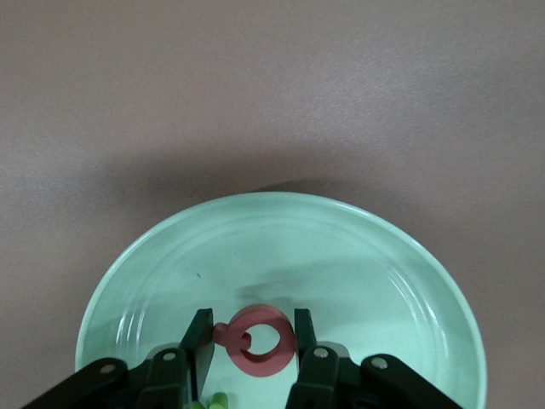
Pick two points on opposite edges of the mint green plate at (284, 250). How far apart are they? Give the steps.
Real size ≈ 16.4 cm
Opposite edges: (106, 273), (470, 309)
Apparent size = √((470 - 106)² + (309 - 273)²) = 366 px
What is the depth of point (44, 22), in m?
0.157
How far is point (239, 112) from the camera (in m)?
0.161
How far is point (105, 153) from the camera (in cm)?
16.7
